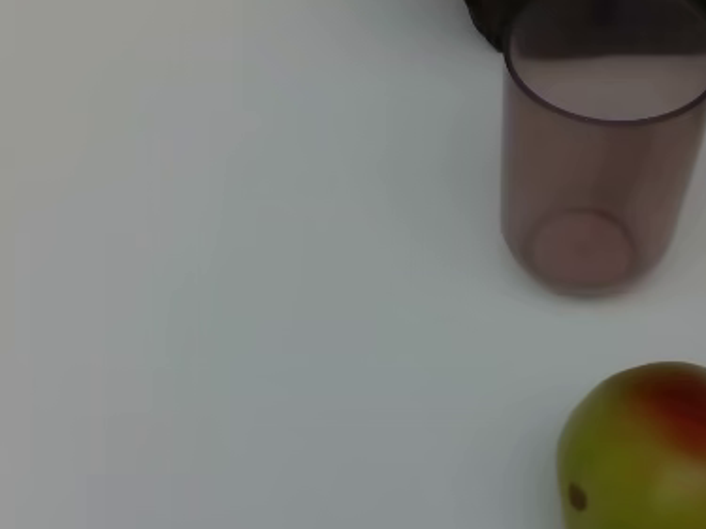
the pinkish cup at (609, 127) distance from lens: 29.8 cm
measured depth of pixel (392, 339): 36.4 cm
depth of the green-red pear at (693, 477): 27.2 cm
